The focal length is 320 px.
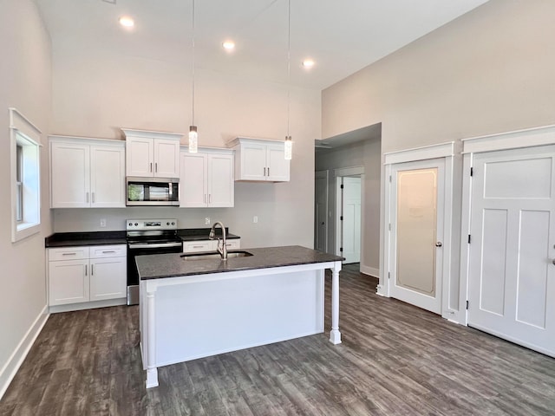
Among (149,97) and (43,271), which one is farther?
(149,97)

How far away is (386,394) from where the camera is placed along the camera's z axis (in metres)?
2.48

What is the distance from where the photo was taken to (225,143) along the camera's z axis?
5629 mm

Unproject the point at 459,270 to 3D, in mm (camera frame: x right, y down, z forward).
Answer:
(2203, 762, 3934)

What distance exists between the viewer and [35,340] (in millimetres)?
3371

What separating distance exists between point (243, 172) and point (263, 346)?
274cm

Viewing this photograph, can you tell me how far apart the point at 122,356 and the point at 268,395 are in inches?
59.2

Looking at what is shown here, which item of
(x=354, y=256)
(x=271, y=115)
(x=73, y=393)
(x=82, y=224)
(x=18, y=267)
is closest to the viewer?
(x=73, y=393)

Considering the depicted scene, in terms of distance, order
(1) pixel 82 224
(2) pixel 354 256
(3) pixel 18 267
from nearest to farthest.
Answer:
(3) pixel 18 267, (1) pixel 82 224, (2) pixel 354 256

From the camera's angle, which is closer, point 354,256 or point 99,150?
point 99,150

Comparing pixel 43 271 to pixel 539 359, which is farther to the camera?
pixel 43 271

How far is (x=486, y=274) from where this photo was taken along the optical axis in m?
3.62

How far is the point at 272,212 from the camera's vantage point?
19.8ft

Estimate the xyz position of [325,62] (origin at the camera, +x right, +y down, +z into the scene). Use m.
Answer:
(0.75, -2.27, 5.07)

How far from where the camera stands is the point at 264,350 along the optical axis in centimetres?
321

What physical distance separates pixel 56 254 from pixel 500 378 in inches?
194

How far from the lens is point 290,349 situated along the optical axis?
3221mm

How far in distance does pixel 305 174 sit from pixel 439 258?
2.93m

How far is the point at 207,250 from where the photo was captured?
493cm

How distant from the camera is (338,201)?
729cm

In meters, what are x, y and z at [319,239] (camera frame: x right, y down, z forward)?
(1.04, 0.78, 8.00)

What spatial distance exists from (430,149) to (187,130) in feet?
12.1

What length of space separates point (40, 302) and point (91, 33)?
11.3ft
